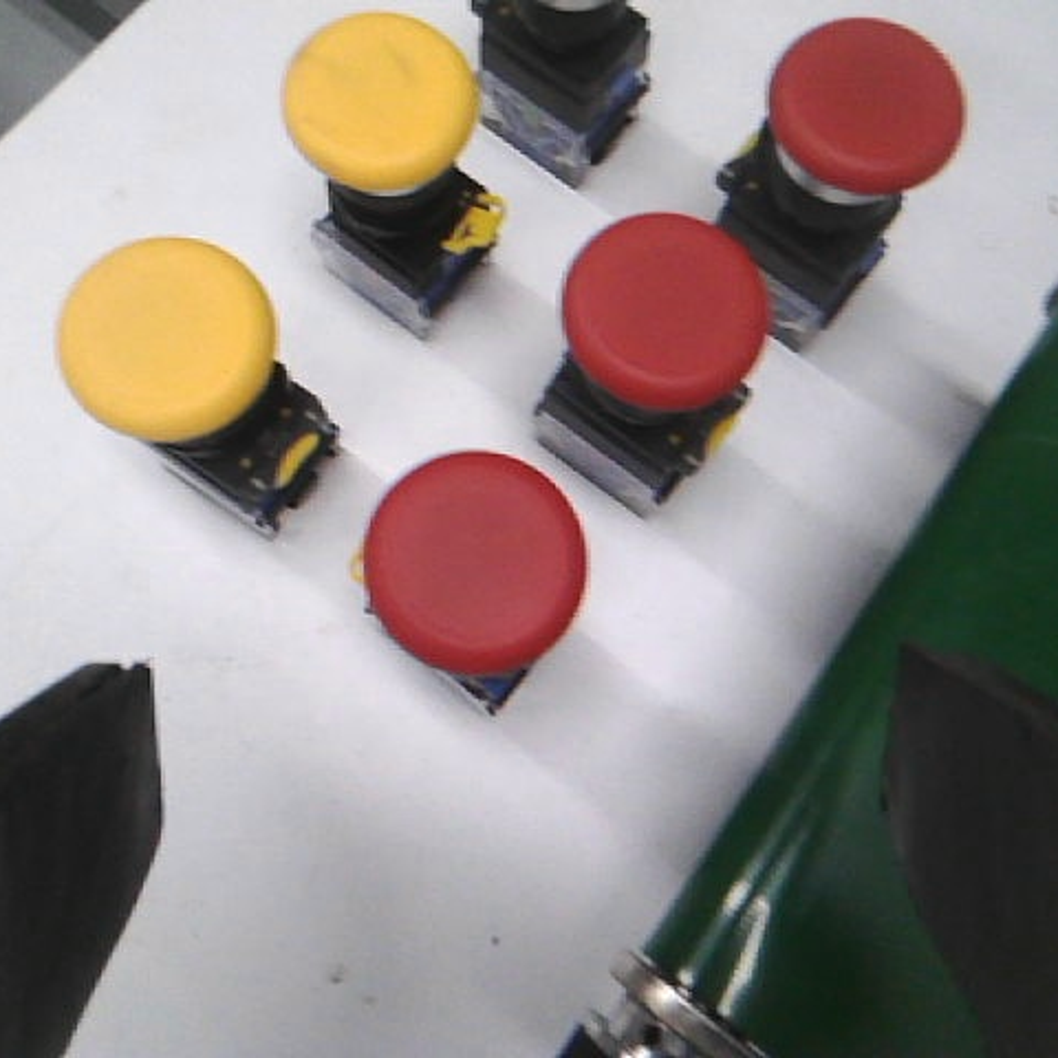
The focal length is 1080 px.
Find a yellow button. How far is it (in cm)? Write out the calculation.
Position in the image: (170, 320)
Endpoints: (60, 340), (274, 340)
Apparent size = 274 − 60 = 214 px
Actual size ≈ 3.7 cm
Depth = focal length × actual size ÷ apparent size = 1080 × 3.7 ÷ 214 = 18.7 cm
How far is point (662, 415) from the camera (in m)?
0.214
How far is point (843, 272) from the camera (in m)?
0.242
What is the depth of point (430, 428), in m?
0.267
